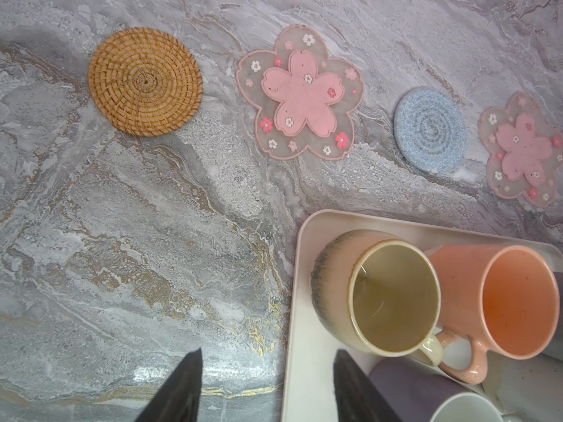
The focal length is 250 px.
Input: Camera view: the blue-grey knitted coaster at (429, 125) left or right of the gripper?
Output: Right
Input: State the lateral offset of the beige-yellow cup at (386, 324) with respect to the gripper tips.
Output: 11.2 cm right
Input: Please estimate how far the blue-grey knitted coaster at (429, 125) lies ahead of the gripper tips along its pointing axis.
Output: Approximately 27.5 cm
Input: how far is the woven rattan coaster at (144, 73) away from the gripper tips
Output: Approximately 28.0 cm
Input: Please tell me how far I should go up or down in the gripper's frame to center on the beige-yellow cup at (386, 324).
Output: 9.7 cm down
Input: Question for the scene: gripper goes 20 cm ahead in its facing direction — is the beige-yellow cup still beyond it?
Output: No
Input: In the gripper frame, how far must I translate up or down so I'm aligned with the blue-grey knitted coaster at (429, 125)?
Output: 4.5 cm up
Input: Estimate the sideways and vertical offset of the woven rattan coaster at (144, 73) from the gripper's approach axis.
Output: 12.2 cm left / 9.7 cm up
